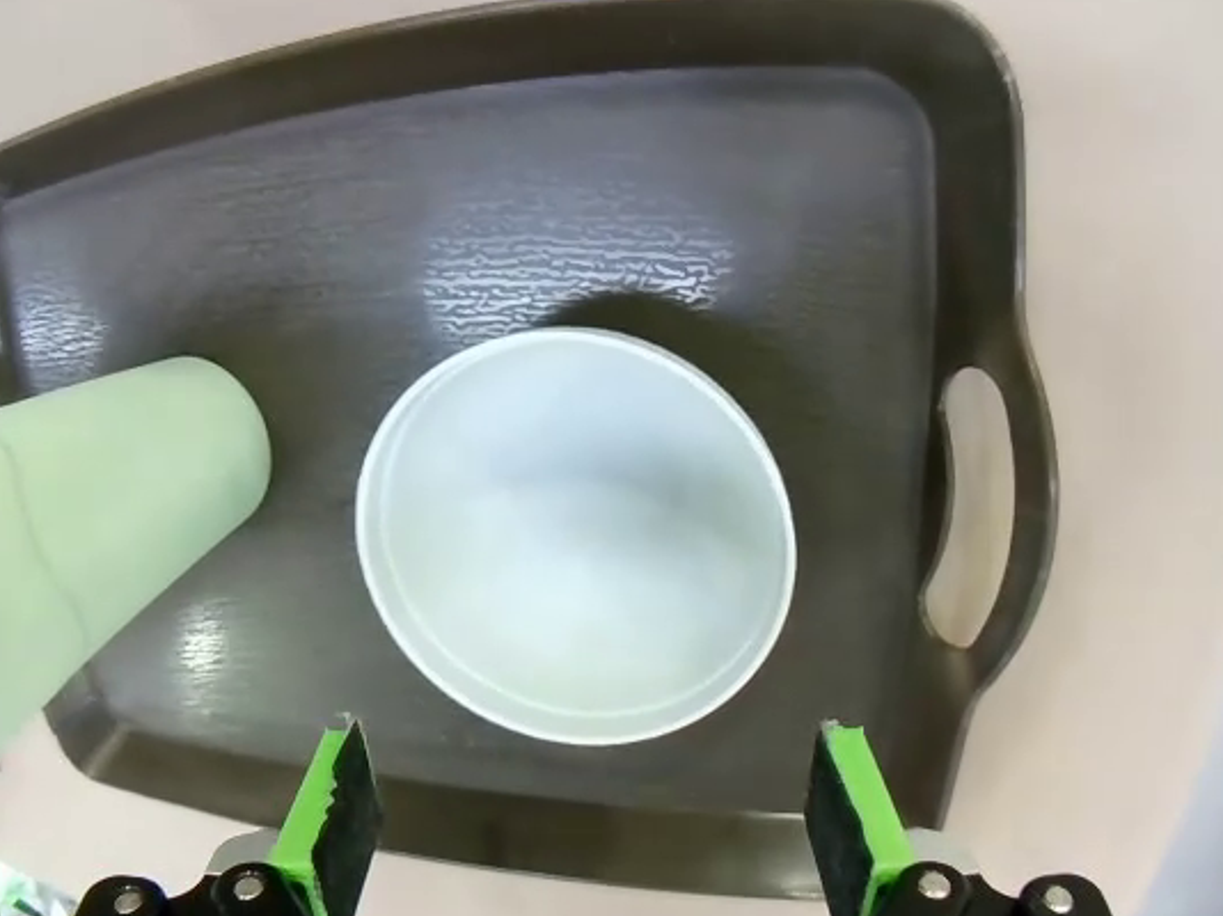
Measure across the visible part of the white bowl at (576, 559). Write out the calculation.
Real span ≈ 11.3 cm
Edge pixels: (356, 537), (793, 537)
Span in the image = 793 − 356 = 437 px
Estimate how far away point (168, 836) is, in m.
0.39
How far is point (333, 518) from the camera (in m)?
0.28
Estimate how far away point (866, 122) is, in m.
0.20
